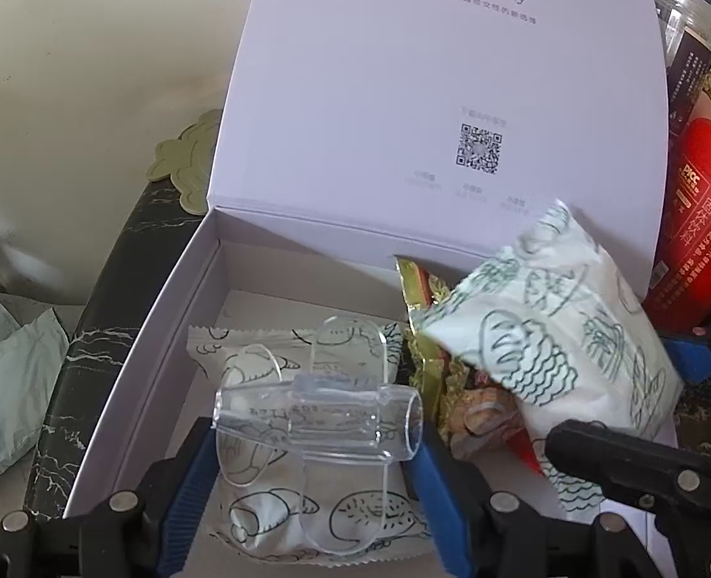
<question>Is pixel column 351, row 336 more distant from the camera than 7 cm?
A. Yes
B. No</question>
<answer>A.</answer>
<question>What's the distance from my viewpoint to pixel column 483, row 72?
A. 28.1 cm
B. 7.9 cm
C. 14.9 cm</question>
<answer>C.</answer>
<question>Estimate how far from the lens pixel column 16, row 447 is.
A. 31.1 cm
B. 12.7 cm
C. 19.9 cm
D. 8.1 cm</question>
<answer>A.</answer>
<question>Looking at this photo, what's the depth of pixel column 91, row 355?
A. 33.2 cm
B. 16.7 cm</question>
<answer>B.</answer>
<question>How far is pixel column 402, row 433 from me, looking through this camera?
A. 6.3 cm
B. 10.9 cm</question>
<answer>B.</answer>
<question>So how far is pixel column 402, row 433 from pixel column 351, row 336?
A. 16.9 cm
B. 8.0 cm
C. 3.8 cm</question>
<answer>C.</answer>
